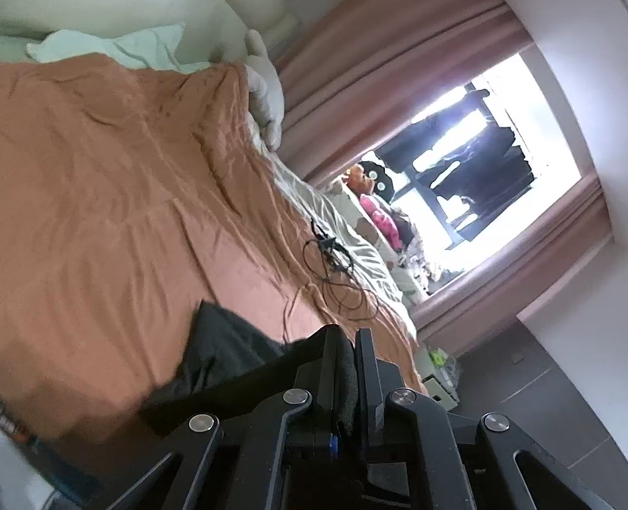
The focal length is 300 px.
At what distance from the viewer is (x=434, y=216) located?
8.888 feet

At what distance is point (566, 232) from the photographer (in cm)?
166.3

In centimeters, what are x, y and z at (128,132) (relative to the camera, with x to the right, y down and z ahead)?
(-45.1, -28.8, 58.6)

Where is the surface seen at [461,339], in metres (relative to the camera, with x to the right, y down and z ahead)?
(1.105, 0.645, 2.046)

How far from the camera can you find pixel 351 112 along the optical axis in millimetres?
1608

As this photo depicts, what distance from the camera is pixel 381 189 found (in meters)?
2.396

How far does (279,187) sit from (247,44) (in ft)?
2.124

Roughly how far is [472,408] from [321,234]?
5.385 feet

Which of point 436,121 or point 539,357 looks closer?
point 539,357

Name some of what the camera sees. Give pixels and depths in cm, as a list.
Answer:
- black garment (226, 358): 46.9 cm
- orange-brown cover (96, 210): 41.3 cm

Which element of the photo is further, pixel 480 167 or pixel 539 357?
pixel 480 167

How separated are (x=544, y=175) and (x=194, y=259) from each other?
2821 mm

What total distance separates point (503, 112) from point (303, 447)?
9.026ft

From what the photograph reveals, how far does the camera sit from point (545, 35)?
1.051m

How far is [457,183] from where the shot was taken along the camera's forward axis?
2.075 m

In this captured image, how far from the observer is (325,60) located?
152.7 centimetres

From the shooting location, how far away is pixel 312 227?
115.9cm
